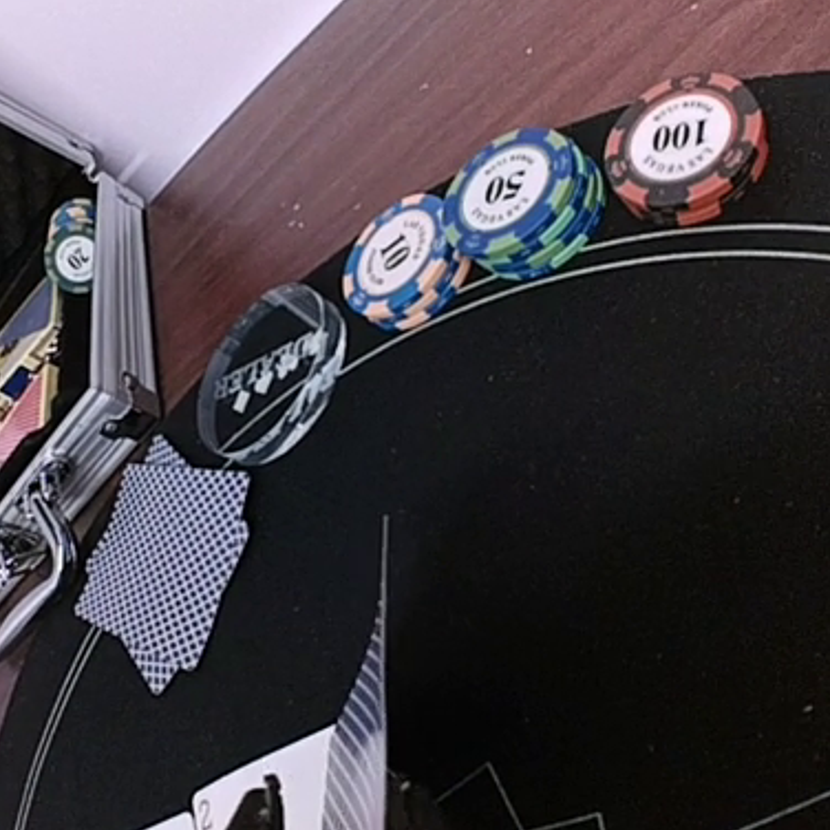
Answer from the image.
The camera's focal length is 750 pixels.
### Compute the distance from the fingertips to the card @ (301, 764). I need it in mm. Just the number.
77

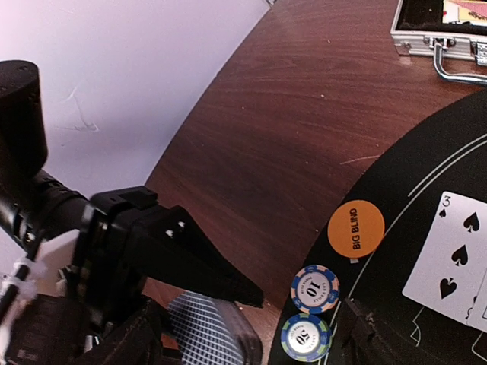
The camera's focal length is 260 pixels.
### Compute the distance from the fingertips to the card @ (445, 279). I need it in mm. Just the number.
143

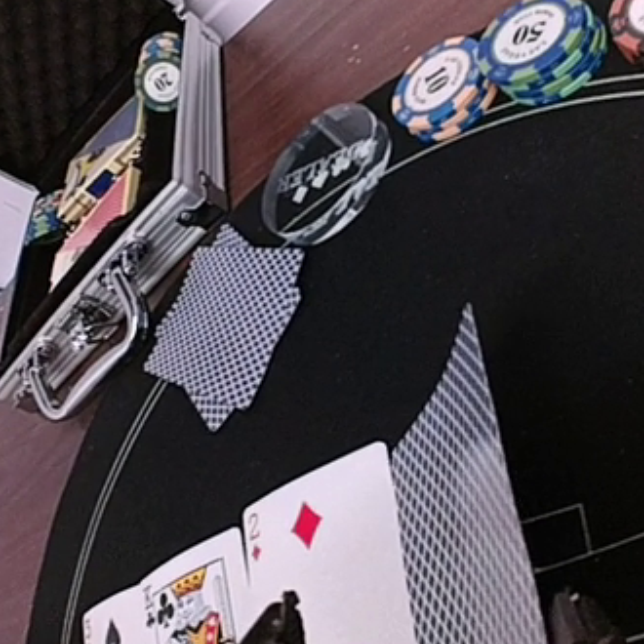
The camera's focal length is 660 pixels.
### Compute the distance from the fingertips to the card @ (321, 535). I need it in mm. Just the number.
92

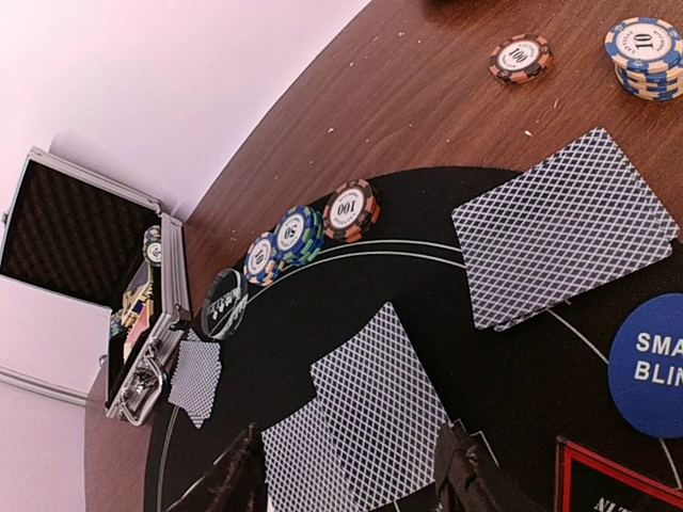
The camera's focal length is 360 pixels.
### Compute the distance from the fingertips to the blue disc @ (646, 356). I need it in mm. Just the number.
101

